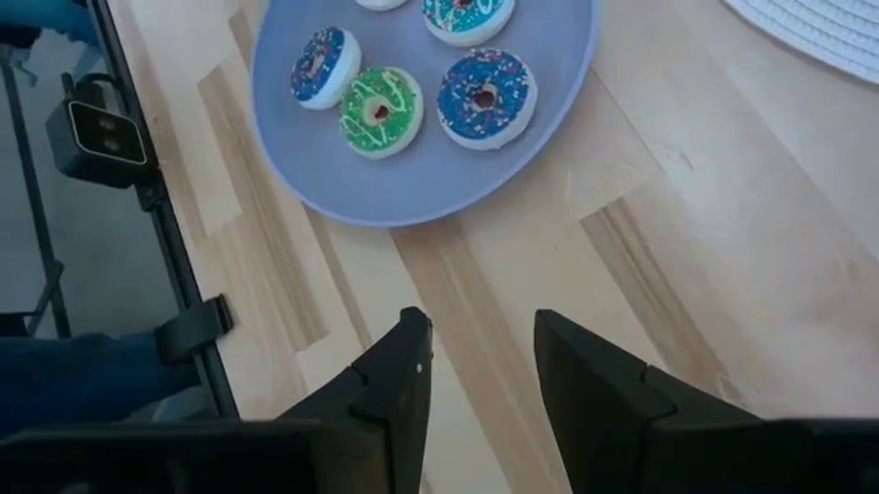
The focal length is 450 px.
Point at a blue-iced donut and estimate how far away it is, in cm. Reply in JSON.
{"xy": [486, 102], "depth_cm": 21.8}
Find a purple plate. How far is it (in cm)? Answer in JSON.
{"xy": [407, 190], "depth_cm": 23.1}
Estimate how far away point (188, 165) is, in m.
0.312
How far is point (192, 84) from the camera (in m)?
0.321
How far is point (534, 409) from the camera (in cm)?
20.7
